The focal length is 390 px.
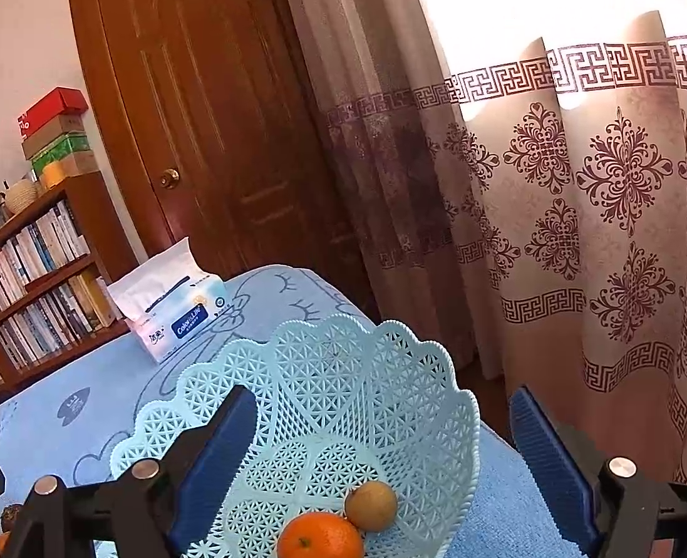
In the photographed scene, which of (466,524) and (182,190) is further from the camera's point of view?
(182,190)

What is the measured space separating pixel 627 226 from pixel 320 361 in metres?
0.356

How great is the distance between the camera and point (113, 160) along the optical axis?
1.186 metres

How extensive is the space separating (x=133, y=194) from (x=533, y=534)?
4.826 feet

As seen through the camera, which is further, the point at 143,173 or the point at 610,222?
the point at 143,173

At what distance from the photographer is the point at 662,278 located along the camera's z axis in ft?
1.197

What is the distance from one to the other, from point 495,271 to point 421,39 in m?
0.533

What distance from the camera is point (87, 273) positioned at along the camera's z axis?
1120mm

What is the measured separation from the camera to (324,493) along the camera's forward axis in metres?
0.192

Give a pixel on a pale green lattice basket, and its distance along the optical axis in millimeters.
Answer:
[416,399], 202 millimeters

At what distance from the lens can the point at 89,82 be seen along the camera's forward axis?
106.6 centimetres

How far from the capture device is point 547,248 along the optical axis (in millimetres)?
580

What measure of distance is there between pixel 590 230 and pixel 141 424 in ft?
1.507

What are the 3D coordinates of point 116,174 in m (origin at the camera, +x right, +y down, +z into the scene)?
(-0.845, -0.384, 1.207)

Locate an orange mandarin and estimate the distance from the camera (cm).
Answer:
(320, 550), 13.2 cm

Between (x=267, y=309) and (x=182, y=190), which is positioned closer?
(x=267, y=309)

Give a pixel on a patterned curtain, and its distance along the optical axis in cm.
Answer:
[667,255], 34.9 cm

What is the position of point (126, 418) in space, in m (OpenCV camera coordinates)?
(-0.220, 0.135, 0.323)

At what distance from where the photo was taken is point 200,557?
0.164 meters

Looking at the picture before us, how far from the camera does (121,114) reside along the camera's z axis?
1137 millimetres

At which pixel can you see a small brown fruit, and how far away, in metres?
[371,505], 0.156 metres
